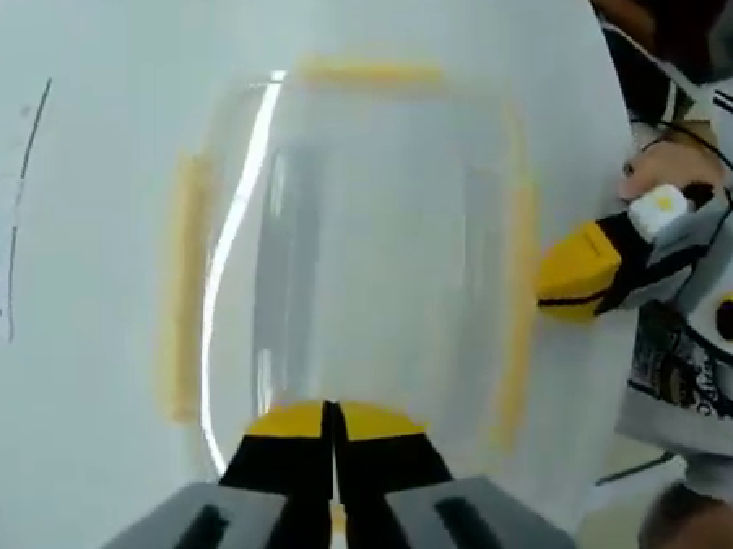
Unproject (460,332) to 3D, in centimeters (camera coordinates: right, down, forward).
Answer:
(5.7, 3.5, 20.1)

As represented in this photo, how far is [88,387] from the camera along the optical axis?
20.5 centimetres

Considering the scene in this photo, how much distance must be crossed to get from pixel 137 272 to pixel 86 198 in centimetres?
8.7

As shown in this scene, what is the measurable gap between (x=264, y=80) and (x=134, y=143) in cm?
11.4

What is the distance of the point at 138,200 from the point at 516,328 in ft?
0.895

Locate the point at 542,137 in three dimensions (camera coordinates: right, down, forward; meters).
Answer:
(0.124, -0.090, 0.201)

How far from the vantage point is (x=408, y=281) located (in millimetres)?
202

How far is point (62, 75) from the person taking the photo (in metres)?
0.207

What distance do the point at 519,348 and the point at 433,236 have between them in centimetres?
9.1

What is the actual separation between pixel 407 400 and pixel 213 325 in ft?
0.429

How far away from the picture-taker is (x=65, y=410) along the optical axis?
20.6 centimetres

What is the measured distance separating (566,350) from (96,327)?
1.128 ft

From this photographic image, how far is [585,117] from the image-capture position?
0.657 feet

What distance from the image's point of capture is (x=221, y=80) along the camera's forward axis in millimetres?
204

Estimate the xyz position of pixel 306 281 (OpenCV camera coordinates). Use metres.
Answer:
(-0.036, 0.005, 0.203)

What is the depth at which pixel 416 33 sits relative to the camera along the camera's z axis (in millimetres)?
201

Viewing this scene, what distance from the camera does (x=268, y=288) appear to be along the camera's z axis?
0.666 ft

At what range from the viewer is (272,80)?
20.3 centimetres
